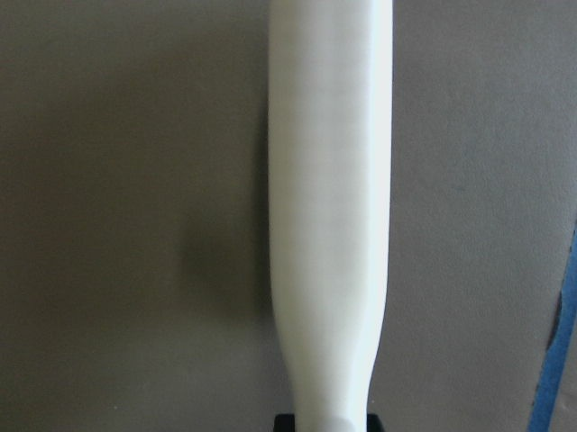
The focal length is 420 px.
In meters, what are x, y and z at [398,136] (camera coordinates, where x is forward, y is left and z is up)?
(0.197, -0.051, 0.037)

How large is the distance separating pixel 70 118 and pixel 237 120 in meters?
0.080

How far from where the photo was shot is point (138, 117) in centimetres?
19.8

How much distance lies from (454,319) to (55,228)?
0.198 metres

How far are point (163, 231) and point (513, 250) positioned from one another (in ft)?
0.550

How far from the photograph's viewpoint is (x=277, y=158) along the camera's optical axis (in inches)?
4.59

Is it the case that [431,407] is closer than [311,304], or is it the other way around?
[311,304]

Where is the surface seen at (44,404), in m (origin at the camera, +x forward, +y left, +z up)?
(0.205, 0.121, -0.094)

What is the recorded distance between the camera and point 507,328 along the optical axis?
7.88 inches

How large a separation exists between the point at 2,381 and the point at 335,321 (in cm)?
19.0

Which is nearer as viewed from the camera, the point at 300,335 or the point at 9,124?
the point at 300,335

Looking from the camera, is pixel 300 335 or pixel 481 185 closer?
pixel 300 335

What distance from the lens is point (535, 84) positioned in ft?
0.639

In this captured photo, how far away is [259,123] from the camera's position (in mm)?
197

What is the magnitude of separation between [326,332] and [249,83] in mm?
131

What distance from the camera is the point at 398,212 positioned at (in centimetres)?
19.8

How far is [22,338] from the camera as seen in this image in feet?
0.670

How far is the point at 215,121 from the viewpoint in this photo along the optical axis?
19.7 centimetres

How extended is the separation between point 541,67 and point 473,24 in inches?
1.48

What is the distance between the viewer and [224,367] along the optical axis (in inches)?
7.98

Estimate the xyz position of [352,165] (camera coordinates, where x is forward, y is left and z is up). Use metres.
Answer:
(0.110, -0.017, 0.013)
